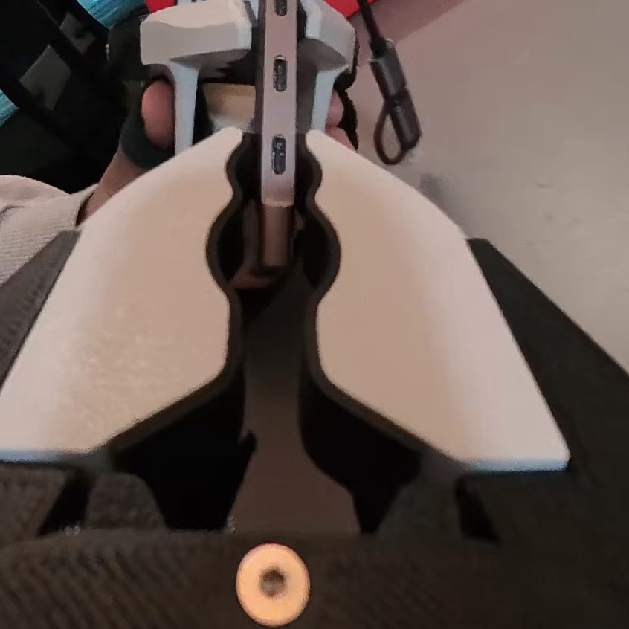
If you stretched a string from the slim grey metal hub located at (277,68) straight to pixel (169,297), how long would it be? A rough figure will do. 0.06 metres
Depth of the slim grey metal hub located at (277,68) from the viewer? A rough figure will do. 0.12 metres
If you measured from the camera, how much farther would pixel (585,201) be than pixel (169,297)? A rough figure will do. 0.14 metres
Next: pixel (622,361) or pixel (516,181), which is closer to the camera? pixel (622,361)
How far is pixel (425,134) located from pixel (516,71)? A rough figure will do. 0.06 metres
Tell me the distance from the camera to pixel (516,71). A rough figure will do. 0.29 metres
